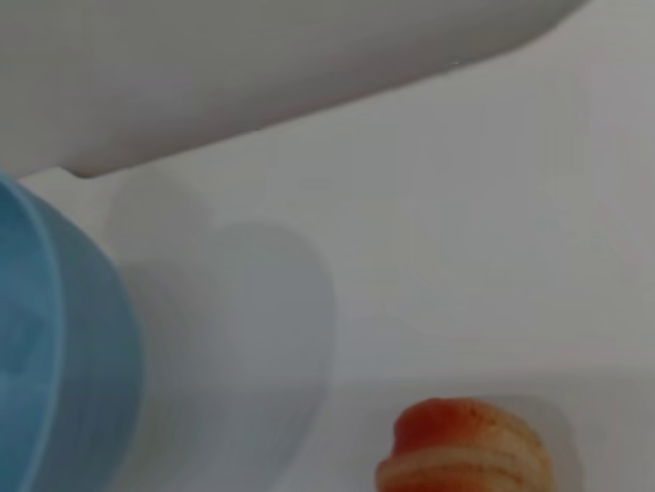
pixel (403,96) or pixel (572,369) farther away: pixel (403,96)
pixel (380,318) or pixel (241,48) farther away: pixel (241,48)
pixel (446,148) or pixel (225,98) farther away: pixel (225,98)
measured depth of pixel (299,73) (mm): 376
spatial distance pixel (446,148) to pixel (380,318) (mm): 95
